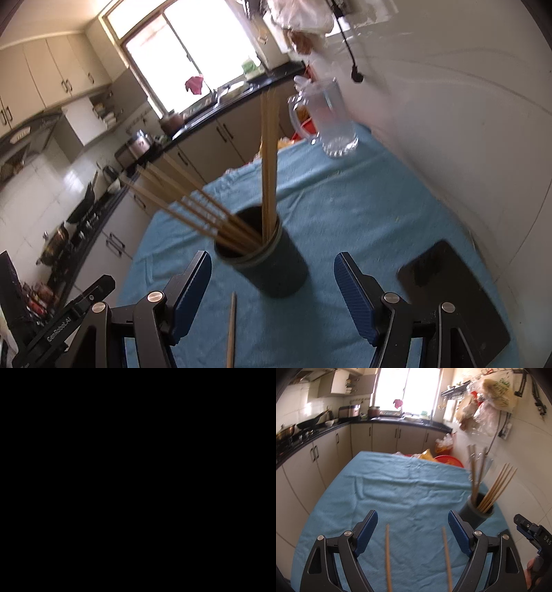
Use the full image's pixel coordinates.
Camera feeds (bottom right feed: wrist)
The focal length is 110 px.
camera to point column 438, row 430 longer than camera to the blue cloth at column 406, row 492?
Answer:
yes
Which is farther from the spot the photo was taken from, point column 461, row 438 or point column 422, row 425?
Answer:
point column 422, row 425
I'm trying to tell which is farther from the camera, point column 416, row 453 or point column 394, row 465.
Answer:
point column 416, row 453
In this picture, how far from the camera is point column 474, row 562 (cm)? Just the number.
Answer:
4.2
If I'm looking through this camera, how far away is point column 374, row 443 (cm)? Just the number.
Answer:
137.1
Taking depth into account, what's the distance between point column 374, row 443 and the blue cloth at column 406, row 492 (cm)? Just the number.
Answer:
130.1
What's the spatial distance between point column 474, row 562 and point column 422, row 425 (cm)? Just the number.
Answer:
143.7
